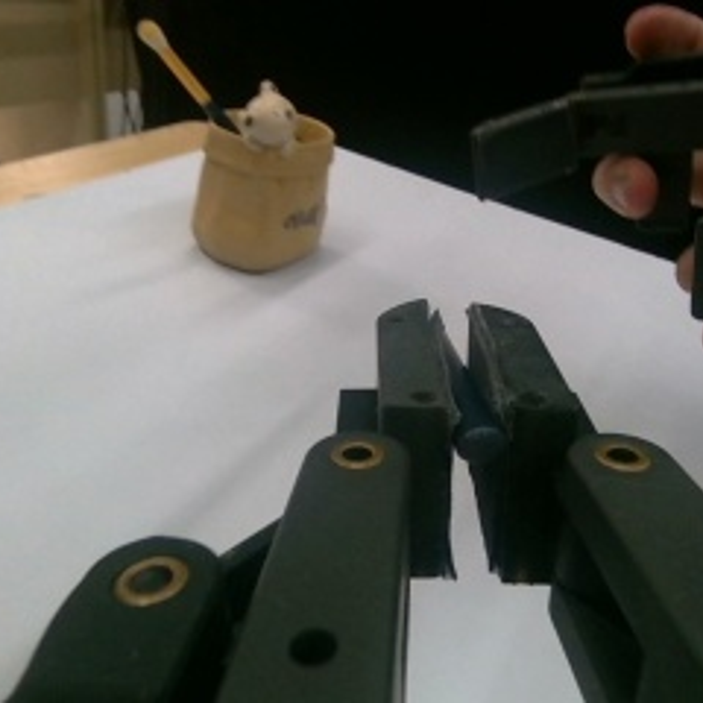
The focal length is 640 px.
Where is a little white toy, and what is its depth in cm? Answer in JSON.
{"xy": [268, 118], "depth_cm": 32.8}
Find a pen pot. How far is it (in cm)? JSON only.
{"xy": [259, 212], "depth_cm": 35.9}
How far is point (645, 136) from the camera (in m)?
0.193
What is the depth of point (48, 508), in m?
0.221
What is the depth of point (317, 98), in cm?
117.9
